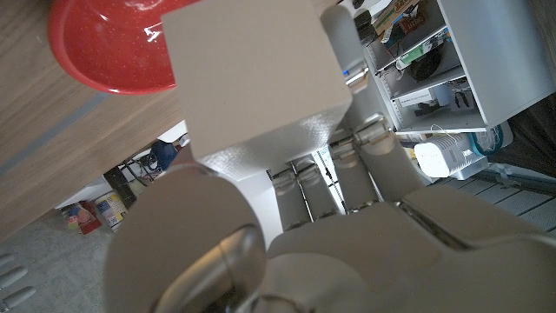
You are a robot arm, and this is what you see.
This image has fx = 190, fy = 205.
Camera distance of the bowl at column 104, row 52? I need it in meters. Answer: 0.185 m
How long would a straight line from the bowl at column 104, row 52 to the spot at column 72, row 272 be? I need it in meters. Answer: 1.135 m
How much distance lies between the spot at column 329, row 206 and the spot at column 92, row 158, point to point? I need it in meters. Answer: 0.565 m
